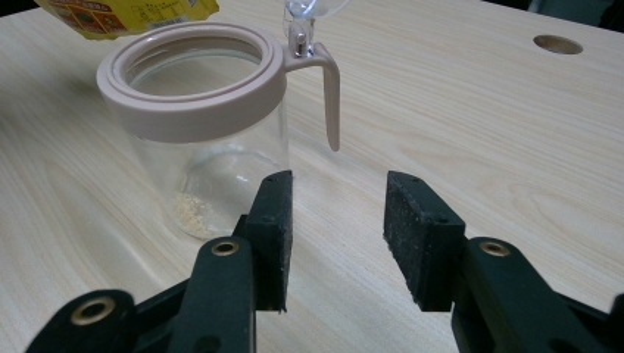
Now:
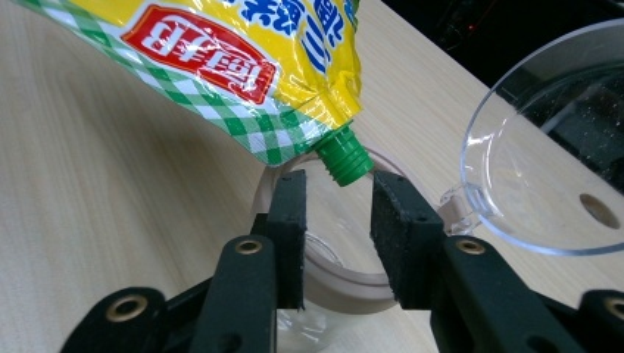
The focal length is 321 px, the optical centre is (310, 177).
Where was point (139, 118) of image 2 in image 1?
[66, 116]
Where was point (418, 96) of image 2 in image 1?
[340, 15]
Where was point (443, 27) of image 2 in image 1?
out of view
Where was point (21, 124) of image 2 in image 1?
out of view
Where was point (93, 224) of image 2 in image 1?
[37, 201]
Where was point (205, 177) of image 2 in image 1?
hidden
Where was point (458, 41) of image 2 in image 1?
out of view
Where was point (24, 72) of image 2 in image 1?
out of view
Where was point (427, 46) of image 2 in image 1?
out of view
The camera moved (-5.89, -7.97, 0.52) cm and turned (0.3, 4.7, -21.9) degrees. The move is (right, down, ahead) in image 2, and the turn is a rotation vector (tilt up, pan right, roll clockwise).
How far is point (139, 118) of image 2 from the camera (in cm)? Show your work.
In image 1: (66, 116)
Lens distortion: small
Corrected for the turn = (66, 116) rotated by (-0.3, -4.7, 21.9) degrees = (67, 17)
Parallax in y = 17 - 118 = -101 px
Pixels from centre = 17 - 177 = -160 px
Depth = (focal length * move down - pixels from centre * move ahead) / parallax = (321 * (-7.97) - (-160) * 0.52) / (-101) = (-2558.37 - (-83.2)) / (-101) = -2475.17 / (-101) = 24.5 cm
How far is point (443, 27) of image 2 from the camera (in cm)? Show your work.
In image 1: out of view, so can't triangulate
Estimated depth ~ 178.0 cm
